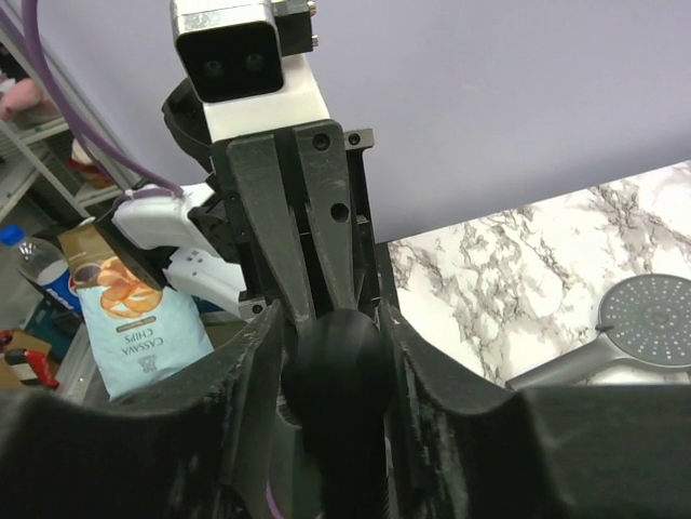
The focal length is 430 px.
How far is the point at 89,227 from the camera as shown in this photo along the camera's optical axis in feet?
2.134

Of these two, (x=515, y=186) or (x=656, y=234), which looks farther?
(x=515, y=186)

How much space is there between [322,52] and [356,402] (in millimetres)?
532

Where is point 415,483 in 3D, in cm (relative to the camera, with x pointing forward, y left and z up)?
(6.7, -1.1, -3.5)

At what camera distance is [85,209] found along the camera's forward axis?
228.9 centimetres

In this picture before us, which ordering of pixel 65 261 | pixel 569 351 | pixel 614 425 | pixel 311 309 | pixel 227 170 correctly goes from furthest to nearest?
1. pixel 65 261
2. pixel 569 351
3. pixel 227 170
4. pixel 311 309
5. pixel 614 425

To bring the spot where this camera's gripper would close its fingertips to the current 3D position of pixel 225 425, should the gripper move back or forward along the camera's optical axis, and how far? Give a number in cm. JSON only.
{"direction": "back", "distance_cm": 7.3}

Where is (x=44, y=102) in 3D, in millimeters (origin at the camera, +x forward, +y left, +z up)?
(1811, 1313, 689)

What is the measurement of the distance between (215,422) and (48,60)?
626 mm

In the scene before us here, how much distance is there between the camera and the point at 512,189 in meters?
0.710

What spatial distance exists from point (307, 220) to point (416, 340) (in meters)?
0.097

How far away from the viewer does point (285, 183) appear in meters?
0.192

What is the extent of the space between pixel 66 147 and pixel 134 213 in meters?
2.147

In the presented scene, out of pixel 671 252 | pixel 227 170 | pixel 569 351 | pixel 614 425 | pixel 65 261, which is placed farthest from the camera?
pixel 65 261

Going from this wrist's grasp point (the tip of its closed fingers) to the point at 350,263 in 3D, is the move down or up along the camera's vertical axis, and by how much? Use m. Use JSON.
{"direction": "up", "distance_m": 0.019}

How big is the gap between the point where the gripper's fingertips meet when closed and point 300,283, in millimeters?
30

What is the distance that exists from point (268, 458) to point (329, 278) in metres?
0.075

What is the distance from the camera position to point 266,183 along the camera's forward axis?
186mm

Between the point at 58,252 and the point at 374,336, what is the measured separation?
0.783 m

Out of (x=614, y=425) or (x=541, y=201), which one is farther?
(x=541, y=201)

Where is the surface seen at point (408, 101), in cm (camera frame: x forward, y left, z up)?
(59.4, -8.5, 22.6)

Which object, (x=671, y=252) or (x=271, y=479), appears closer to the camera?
(x=271, y=479)

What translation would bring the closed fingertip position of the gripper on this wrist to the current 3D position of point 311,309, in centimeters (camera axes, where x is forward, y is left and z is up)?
(2.1, 0.9, 0.0)

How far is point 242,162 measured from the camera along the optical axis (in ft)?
0.609

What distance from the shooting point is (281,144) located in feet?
0.633

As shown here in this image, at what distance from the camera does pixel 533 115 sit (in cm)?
62.0

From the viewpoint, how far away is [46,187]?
2316mm
